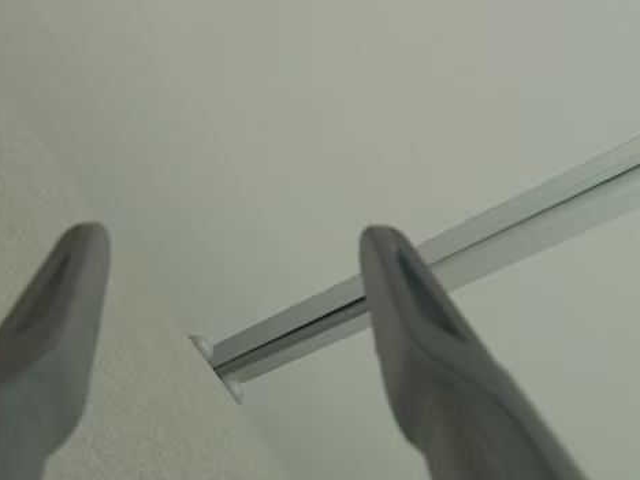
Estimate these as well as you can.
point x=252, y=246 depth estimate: 74.8 cm
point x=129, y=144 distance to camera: 69.5 cm
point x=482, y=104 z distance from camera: 68.8 cm
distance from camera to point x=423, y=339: 8.3 cm
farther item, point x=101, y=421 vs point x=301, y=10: point x=301, y=10
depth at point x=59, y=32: 64.5 cm
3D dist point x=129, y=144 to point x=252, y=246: 17.6 cm
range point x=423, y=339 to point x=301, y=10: 61.0 cm
